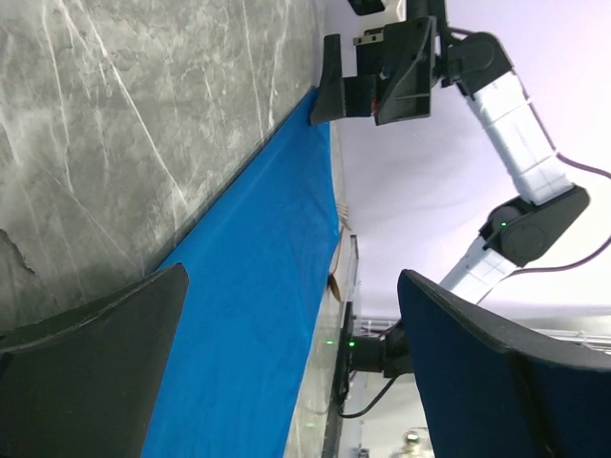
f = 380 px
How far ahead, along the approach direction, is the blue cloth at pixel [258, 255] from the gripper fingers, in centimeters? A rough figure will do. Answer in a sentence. The forward offset of the blue cloth at pixel [258, 255] from the gripper's fingertips along the gripper's pointing direction is 8 cm.
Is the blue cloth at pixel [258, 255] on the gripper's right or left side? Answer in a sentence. From the hand's current position, the blue cloth at pixel [258, 255] is to the left.
